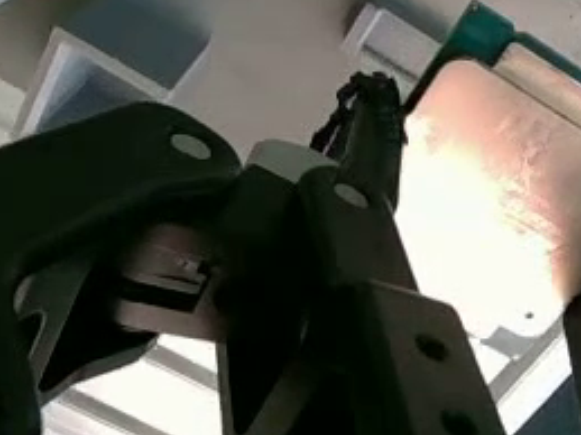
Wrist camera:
am i right that point column 438, row 209 is further from camera than point column 194, row 389 No
How far away does the cpu at column 539, row 176 sit from the point where this was shot? Estimated at 14.1 centimetres.
Does point column 270, row 424 appear closer to the camera than point column 481, row 202 in this picture? Yes
What's the distance to point column 326, row 178 from the camera position? Approximately 11.8 centimetres.
Is point column 34, row 126 located more distant from the camera compared to point column 90, row 429? No
